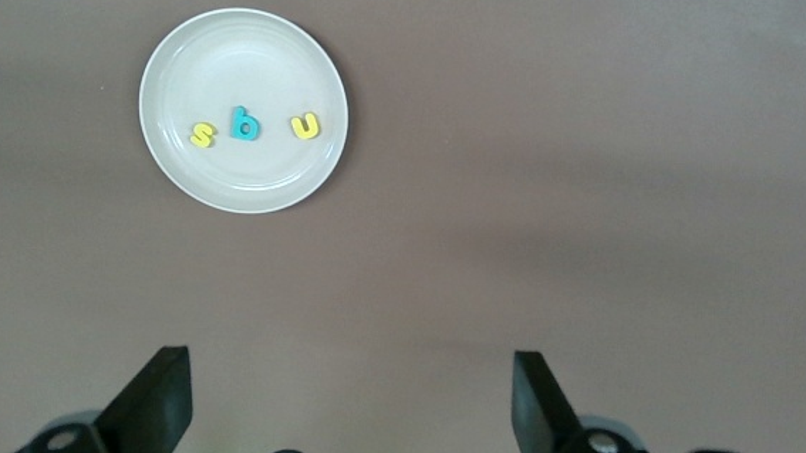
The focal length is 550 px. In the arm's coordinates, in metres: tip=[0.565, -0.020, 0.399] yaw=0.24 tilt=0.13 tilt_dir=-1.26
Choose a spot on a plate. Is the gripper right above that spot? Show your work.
Plate: pixel (242, 95)
Spot straight below the gripper: (374, 124)
Error right in the image ≈ -0.129 m
Error up in the image ≈ 0.031 m
Image right, in the arm's axes = (cos(yaw), sin(yaw)) = (cos(0.24), sin(0.24)) = (0.971, 0.238)
Image up, in the arm's axes = (-sin(yaw), cos(yaw)) = (-0.238, 0.971)
Move = error right × image right + error up × image up = -0.129 × (0.971, 0.238) + 0.031 × (-0.238, 0.971) = (-0.133, -0.001) m
Goal = tip + move = (0.565, -0.020) + (-0.133, -0.001) = (0.432, -0.021) m
Length of the move = √((-0.133)² + (-0.001)²) = 0.133 m
Lined up (within 0.02 m)? 0.133 ≥ 0.02, so no
